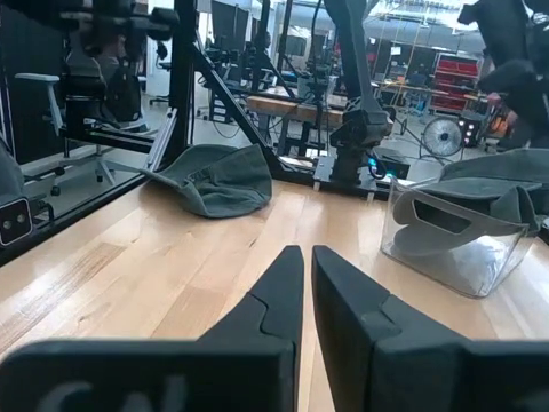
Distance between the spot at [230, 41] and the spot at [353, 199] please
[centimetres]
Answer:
~218.9 centimetres
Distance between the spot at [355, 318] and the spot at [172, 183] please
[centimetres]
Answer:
~56.1 centimetres
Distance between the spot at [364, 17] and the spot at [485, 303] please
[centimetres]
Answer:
~55.3 centimetres
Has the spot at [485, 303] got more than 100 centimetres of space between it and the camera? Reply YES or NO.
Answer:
NO
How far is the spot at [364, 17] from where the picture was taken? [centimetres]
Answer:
It's about 71.8 centimetres away.
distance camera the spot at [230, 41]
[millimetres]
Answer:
Approximately 2600 millimetres.
